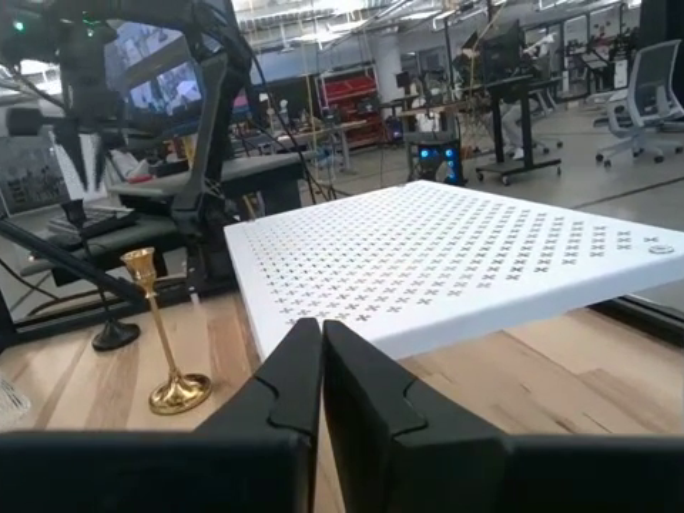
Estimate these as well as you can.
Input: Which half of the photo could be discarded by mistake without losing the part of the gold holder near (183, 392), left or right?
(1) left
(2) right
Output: 2
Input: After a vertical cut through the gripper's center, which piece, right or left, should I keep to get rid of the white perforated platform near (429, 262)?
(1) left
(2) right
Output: 1
